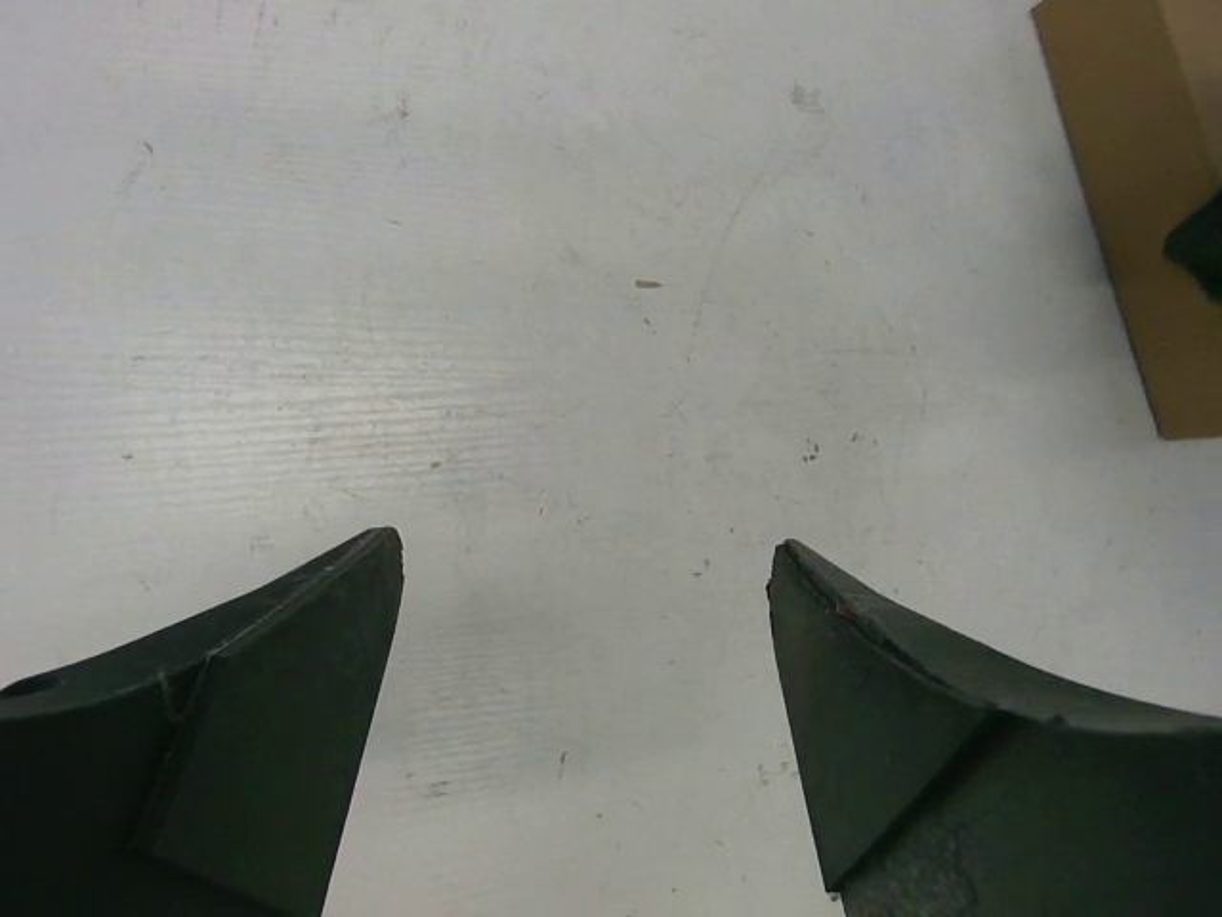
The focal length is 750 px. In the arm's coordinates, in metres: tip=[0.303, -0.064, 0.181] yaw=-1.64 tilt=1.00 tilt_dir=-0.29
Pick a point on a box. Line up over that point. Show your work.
Box: at (1135, 65)
Going straight down, the gripper lands at: (468, 539)
Gap right in the image ≈ 0.329 m
Gap up in the image ≈ 0.246 m
Image right, in the arm's axes = (cos(yaw), sin(yaw)) = (cos(-1.64), sin(-1.64)) = (-0.069, -0.998)
Image up, in the arm's axes = (-sin(yaw), cos(yaw)) = (0.998, -0.069)
Move = gap right · image right + gap up · image up = 0.329 · (-0.069, -0.998) + 0.246 · (0.998, -0.069) = (0.223, -0.345) m
Goal = tip + move = (0.303, -0.064) + (0.223, -0.345) = (0.526, -0.409) m
Distance to move = √(0.223² + (-0.345)²) = 0.411 m
Already lined up (within 0.02 m)? 0.411 ≥ 0.02, so no
